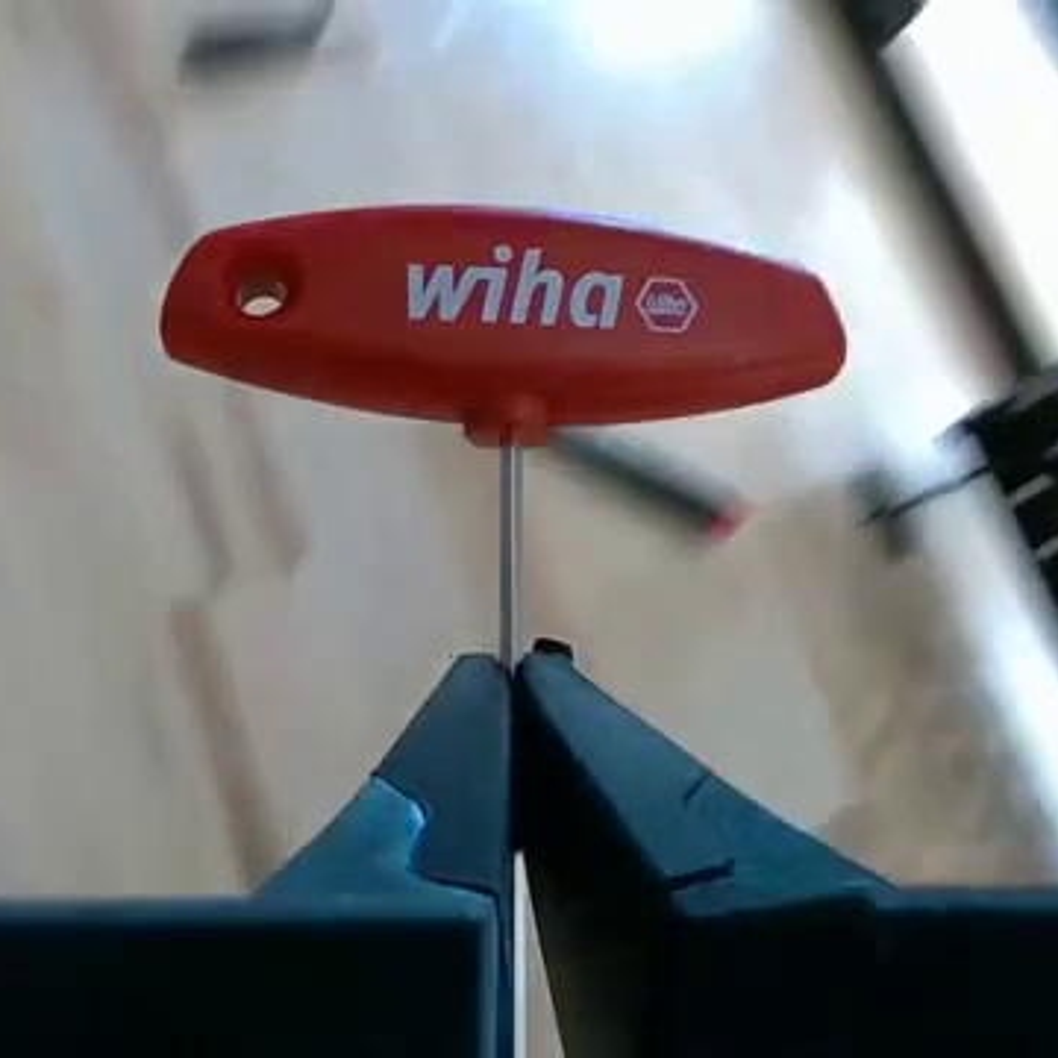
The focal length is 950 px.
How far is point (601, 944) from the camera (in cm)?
7.0
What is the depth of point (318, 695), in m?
0.238
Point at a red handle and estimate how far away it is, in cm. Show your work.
Location: (501, 321)
Opposite edges: (166, 305), (840, 348)
Size in pixels = √((840 - 166)² + (348 - 305)²) = 675 px
True size ≈ 7.6 cm
Distance from the camera = focal length × true size / size in pixels = 950 × 7.6 / 675 = 10.7 cm
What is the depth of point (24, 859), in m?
0.192
